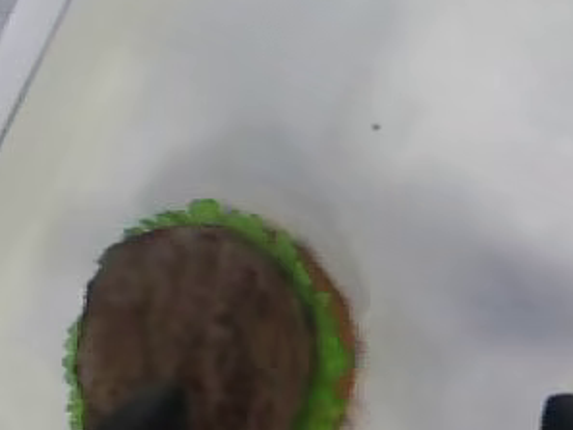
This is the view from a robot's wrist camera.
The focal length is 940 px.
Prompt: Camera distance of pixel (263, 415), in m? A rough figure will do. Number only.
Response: 0.29

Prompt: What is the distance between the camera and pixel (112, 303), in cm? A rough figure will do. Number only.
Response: 33

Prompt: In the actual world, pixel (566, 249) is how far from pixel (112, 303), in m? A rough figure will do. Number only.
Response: 0.15

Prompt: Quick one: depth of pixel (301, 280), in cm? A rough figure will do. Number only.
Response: 31

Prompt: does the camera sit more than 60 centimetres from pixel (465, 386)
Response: no

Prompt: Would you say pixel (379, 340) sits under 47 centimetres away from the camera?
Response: yes

